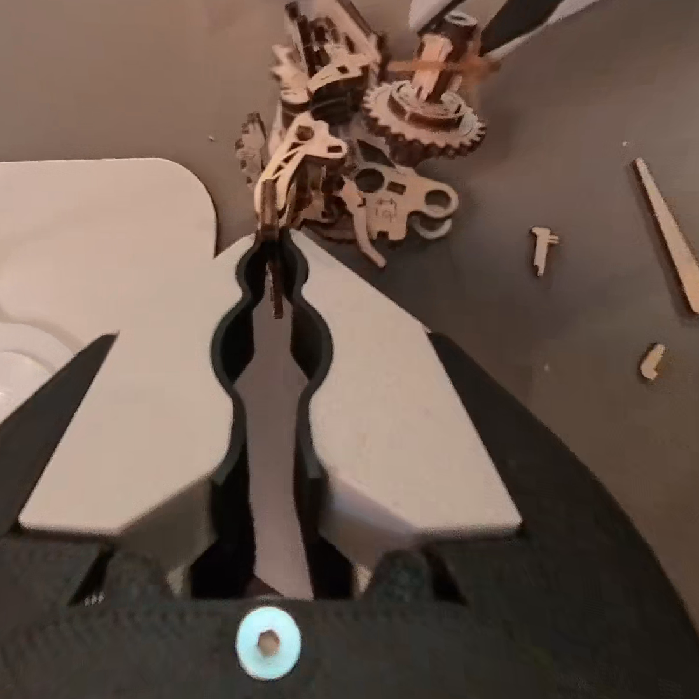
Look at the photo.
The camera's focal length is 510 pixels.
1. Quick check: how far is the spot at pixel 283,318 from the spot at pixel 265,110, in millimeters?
Somewhere around 83 mm.
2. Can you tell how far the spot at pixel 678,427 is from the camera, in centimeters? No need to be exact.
18 cm.
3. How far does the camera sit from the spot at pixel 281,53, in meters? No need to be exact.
The spot at pixel 281,53 sits about 0.16 m away.
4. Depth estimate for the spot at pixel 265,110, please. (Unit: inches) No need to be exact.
About 7 in from the camera.
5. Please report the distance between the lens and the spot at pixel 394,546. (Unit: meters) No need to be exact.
Looks like 0.07 m.
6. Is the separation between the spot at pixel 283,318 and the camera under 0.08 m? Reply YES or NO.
NO.
